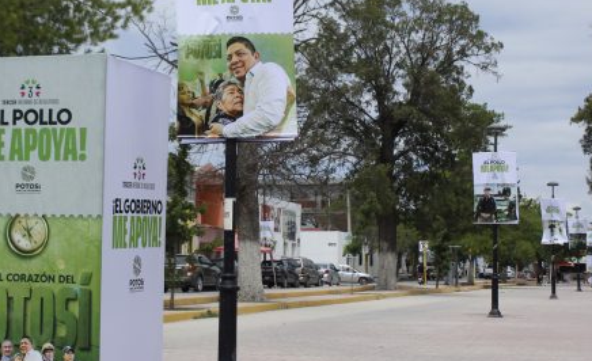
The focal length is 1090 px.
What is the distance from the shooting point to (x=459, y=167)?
49.8 m

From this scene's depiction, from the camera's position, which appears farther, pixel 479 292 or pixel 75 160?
pixel 479 292

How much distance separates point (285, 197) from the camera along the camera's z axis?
3962 centimetres

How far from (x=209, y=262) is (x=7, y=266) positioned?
3592 cm

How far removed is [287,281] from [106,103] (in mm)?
47105

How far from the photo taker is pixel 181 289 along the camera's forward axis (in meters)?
45.1

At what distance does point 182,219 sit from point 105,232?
1709 centimetres

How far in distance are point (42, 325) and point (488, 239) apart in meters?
63.5

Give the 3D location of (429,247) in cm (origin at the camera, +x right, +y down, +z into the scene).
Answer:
(822, 413, 6727)

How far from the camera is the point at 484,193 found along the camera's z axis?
28.6 m

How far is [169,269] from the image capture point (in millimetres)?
28439

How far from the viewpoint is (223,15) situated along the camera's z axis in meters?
11.8

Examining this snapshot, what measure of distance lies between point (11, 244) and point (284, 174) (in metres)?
23.1

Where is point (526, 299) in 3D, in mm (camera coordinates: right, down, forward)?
(9825, 5069, 46838)

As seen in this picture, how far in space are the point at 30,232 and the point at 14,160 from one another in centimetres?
78

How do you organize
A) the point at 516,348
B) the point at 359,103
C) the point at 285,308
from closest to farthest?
the point at 516,348, the point at 285,308, the point at 359,103

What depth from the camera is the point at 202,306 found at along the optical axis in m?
31.9

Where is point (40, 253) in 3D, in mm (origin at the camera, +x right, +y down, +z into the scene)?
(-2626, 745, 11161)

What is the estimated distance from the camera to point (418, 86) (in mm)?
49037

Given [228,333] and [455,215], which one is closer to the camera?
[228,333]

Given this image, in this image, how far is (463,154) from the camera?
49.4m

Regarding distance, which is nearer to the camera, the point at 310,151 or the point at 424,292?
the point at 310,151

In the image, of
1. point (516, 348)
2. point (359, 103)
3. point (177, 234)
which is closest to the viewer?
point (516, 348)
